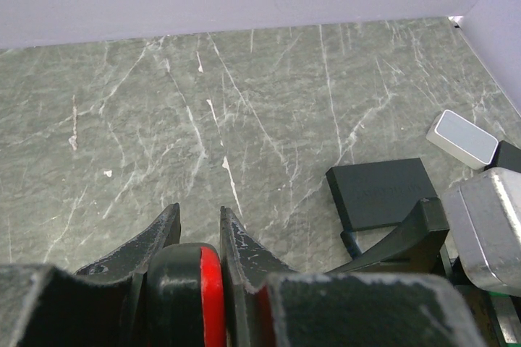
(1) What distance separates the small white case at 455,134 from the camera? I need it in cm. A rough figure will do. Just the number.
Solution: 54
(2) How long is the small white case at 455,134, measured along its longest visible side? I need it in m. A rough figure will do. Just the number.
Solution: 0.11
